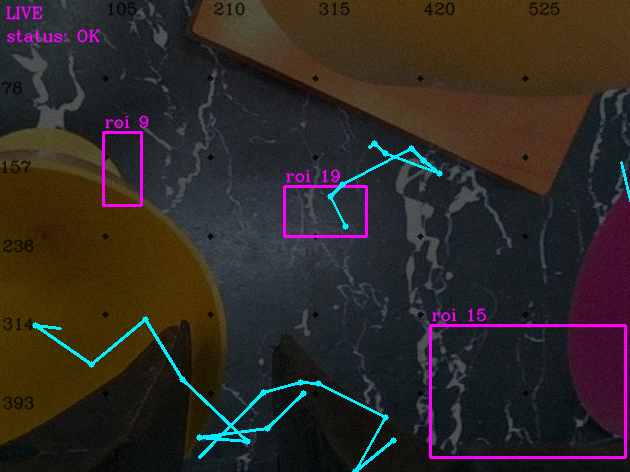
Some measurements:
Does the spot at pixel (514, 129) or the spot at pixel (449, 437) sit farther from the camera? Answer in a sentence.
Between the spot at pixel (449, 437) and the spot at pixel (514, 129), the one that lies farther from the camera is the spot at pixel (449, 437).
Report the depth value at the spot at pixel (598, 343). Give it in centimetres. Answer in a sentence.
Relative to the camera, the spot at pixel (598, 343) sits at a depth of 14cm.
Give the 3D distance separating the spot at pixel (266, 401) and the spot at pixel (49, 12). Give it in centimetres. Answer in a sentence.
A string stretched from the spot at pixel (266, 401) to the spot at pixel (49, 12) would measure 22cm.
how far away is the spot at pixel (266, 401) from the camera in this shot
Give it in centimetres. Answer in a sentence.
The image puts the spot at pixel (266, 401) at a depth of 33cm.
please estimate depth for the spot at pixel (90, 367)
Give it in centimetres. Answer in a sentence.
The z-distance from the camera to the spot at pixel (90, 367) is 16cm.
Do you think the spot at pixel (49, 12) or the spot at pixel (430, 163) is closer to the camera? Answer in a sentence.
Of the spot at pixel (49, 12) and the spot at pixel (430, 163), the one in front from the camera's view is the spot at pixel (49, 12).
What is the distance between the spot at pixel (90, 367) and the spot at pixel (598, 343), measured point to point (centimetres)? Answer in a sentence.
The distance from the spot at pixel (90, 367) to the spot at pixel (598, 343) is 13cm.
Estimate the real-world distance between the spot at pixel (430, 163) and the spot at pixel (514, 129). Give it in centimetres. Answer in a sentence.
The distance from the spot at pixel (430, 163) to the spot at pixel (514, 129) is 4cm.
